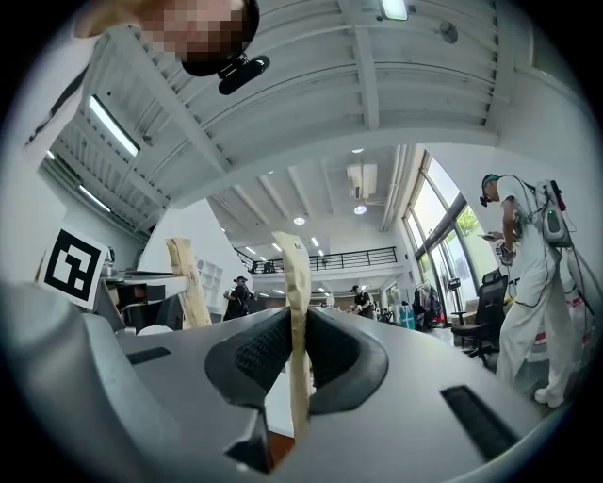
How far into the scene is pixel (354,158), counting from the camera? about 426.2 cm
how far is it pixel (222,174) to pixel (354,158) about 428.8 cm
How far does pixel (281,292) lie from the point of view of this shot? about 702.5 cm
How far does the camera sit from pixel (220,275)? about 365.6 cm
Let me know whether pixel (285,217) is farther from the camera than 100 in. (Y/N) Y
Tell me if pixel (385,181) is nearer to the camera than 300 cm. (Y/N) N
